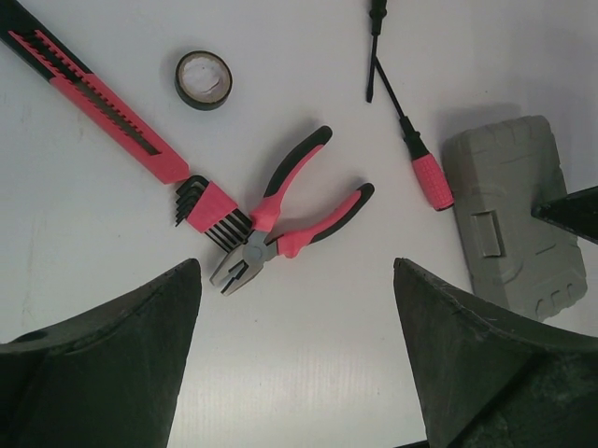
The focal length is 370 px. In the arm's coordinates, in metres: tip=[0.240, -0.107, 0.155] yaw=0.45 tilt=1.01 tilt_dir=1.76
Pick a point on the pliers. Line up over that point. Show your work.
Pliers: pixel (244, 263)
Where the gripper would land: (232, 264)
Gap right in the image ≈ 0.009 m
Gap up in the image ≈ 0.000 m
Image right, in the arm's axes = (cos(yaw), sin(yaw)) = (cos(0.45), sin(0.45)) = (0.900, 0.435)
Image up, in the arm's axes = (-sin(yaw), cos(yaw)) = (-0.435, 0.900)
Move = gap right × image right + gap up × image up = 0.009 × (0.900, 0.435) + 0.000 × (-0.435, 0.900) = (0.008, 0.004) m
Target = tip + move = (0.240, -0.107) + (0.008, 0.004) = (0.248, -0.103) m
Length of the move = √(0.008² + 0.004²) = 0.009 m
Lined up before the move (within 0.02 m)? 0.009 < 0.02, so yes
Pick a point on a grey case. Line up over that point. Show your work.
Grey case: pixel (503, 165)
Where the gripper would land: (232, 264)
Gap right in the image ≈ 0.251 m
Gap up in the image ≈ 0.089 m
Image right, in the arm's axes = (cos(yaw), sin(yaw)) = (cos(0.45), sin(0.45)) = (0.900, 0.435)
Image up, in the arm's axes = (-sin(yaw), cos(yaw)) = (-0.435, 0.900)
Move = gap right × image right + gap up × image up = 0.251 × (0.900, 0.435) + 0.089 × (-0.435, 0.900) = (0.187, 0.189) m
Target = tip + move = (0.240, -0.107) + (0.187, 0.189) = (0.427, 0.082) m
Length of the move = √(0.187² + 0.189²) = 0.266 m
Lined up before the move (within 0.02 m)? 0.266 ≥ 0.02, so no
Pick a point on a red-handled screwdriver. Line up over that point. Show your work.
Red-handled screwdriver: pixel (428, 173)
Where the gripper would land: (232, 264)
Gap right in the image ≈ 0.186 m
Gap up in the image ≈ 0.082 m
Image right, in the arm's axes = (cos(yaw), sin(yaw)) = (cos(0.45), sin(0.45)) = (0.900, 0.435)
Image up, in the arm's axes = (-sin(yaw), cos(yaw)) = (-0.435, 0.900)
Move = gap right × image right + gap up × image up = 0.186 × (0.900, 0.435) + 0.082 × (-0.435, 0.900) = (0.132, 0.155) m
Target = tip + move = (0.240, -0.107) + (0.132, 0.155) = (0.372, 0.048) m
Length of the move = √(0.132² + 0.155²) = 0.204 m
Lined up before the move (within 0.02 m)? 0.204 ≥ 0.02, so no
